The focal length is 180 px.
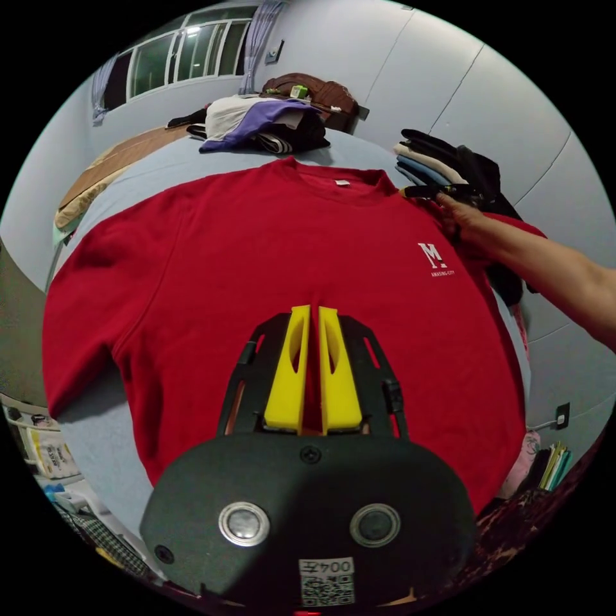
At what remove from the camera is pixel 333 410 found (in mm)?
65

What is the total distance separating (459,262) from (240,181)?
425 mm

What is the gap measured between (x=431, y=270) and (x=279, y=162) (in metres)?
0.310

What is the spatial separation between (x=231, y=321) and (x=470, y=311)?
34.8 centimetres

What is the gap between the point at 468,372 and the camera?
18.4 cm

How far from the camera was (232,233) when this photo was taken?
6.99 inches

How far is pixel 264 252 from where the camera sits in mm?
178

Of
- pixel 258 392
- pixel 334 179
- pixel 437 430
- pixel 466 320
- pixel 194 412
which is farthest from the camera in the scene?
pixel 334 179

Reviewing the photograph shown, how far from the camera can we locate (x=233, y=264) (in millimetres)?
165

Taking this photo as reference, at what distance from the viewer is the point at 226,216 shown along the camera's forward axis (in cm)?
18.5

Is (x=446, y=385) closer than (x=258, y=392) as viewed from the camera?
No

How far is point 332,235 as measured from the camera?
0.213 meters

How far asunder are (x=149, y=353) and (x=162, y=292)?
0.190ft

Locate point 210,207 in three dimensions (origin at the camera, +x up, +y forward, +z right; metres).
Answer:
(0.133, 0.183, -0.126)

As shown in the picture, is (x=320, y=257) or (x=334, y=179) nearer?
(x=320, y=257)

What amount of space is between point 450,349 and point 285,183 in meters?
0.334

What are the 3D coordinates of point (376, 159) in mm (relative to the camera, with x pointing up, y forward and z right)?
(509, 443, 217)

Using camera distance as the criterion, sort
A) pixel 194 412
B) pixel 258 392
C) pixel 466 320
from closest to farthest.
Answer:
pixel 258 392
pixel 194 412
pixel 466 320

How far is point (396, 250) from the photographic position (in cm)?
23.6

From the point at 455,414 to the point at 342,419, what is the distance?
0.677 ft

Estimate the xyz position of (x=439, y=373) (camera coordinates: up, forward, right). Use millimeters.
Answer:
(-69, 173, 150)

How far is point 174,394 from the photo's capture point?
10.9cm
